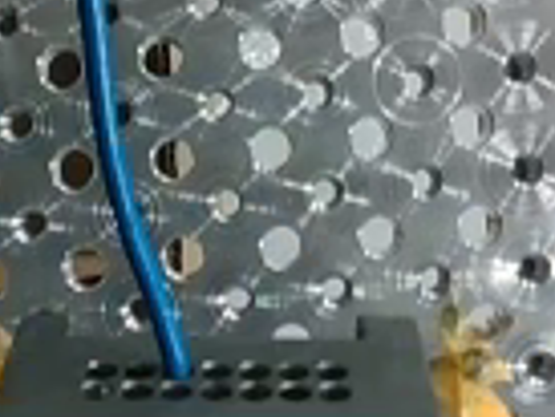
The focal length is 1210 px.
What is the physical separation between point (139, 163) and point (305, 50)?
0.040 metres

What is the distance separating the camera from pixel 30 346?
0.396 feet

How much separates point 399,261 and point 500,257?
0.067ft

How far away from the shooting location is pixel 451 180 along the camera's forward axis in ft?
0.814

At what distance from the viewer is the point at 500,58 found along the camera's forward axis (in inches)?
9.76

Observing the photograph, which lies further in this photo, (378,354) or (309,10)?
(309,10)

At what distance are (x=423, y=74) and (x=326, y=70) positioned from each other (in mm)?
19

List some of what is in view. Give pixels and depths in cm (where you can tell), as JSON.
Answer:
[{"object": "thin blue cable", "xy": [107, 74]}, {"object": "black connector", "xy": [200, 406], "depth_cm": 11.1}]

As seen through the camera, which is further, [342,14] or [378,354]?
[342,14]

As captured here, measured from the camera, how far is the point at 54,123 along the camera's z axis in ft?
0.798

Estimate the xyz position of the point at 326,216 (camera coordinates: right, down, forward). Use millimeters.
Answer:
(10, 2, 247)

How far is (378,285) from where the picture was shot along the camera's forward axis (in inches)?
9.76

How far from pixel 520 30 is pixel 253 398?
15.3cm

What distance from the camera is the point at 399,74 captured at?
9.71 inches

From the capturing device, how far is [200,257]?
245 millimetres

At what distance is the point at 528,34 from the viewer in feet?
0.814

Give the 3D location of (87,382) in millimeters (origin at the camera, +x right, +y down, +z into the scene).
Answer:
(-18, 17, 115)
